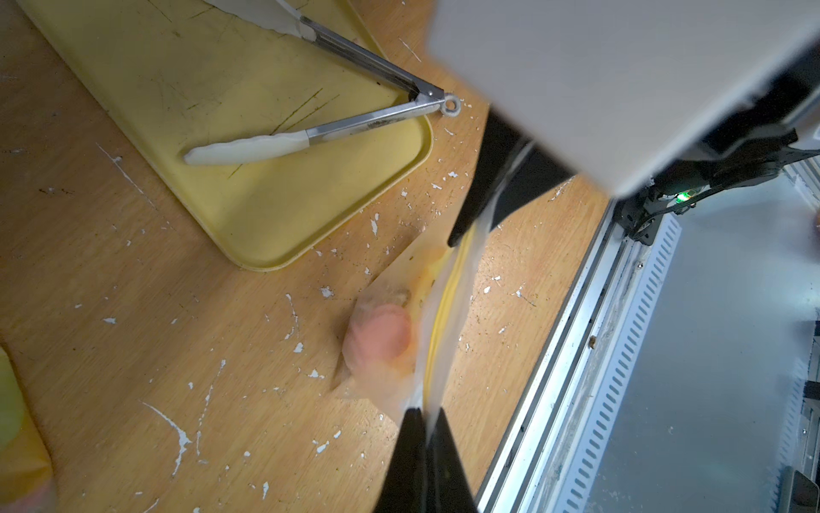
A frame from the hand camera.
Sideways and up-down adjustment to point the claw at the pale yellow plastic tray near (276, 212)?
125 millimeters left; 8 millimeters up.
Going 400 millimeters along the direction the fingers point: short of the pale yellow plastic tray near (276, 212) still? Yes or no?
No.
